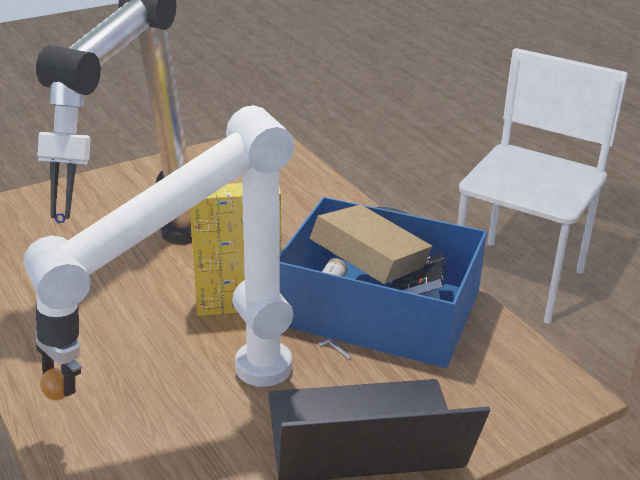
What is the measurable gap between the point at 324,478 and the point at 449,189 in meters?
2.700

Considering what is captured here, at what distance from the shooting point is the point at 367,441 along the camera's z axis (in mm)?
1602

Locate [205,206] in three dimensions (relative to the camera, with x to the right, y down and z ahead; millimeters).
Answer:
(-241, -71, 1956)

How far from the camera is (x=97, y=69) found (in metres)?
1.856

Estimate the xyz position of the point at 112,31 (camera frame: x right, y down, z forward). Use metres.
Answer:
(-0.423, -0.425, 1.893)

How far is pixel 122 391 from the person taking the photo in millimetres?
1896

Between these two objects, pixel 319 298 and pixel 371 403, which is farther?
pixel 319 298

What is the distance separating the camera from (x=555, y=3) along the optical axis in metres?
6.451

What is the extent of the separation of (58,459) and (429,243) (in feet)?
3.143

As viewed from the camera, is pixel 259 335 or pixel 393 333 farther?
pixel 393 333

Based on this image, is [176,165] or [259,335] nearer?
[259,335]

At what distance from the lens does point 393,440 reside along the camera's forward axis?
1.611m

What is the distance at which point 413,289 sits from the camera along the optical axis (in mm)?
2017

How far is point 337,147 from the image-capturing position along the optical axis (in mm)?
4583

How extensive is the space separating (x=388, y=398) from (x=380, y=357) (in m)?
0.142

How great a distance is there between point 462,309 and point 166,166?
2.597ft

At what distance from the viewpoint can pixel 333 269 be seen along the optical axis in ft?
7.147
